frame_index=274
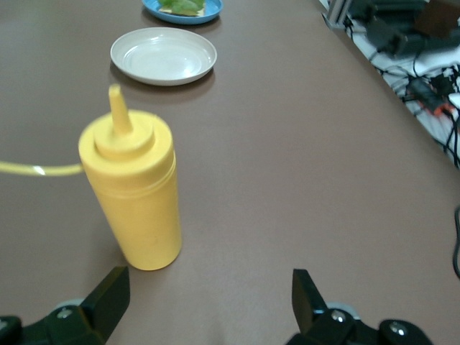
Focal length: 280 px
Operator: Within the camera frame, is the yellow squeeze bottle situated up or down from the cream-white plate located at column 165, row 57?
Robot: down
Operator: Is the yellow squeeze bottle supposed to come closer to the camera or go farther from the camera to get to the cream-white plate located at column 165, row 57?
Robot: farther
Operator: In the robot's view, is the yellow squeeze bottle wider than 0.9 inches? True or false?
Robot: True
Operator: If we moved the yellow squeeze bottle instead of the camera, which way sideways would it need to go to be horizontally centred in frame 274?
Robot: right
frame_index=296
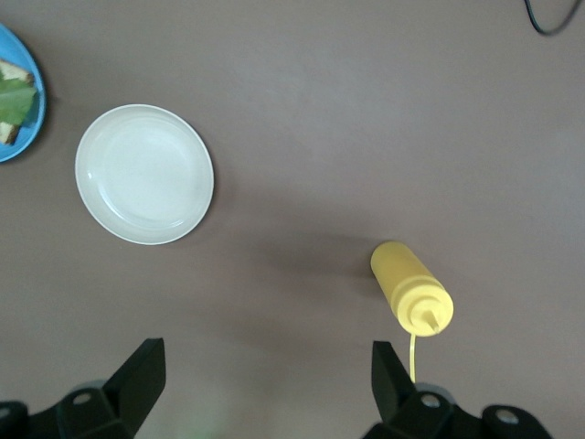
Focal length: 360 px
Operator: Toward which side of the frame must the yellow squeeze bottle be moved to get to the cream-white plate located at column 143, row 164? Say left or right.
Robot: left
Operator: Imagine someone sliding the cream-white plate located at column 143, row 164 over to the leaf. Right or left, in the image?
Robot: left
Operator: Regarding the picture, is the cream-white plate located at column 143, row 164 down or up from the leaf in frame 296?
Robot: down
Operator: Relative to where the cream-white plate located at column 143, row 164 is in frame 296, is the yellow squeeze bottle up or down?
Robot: down
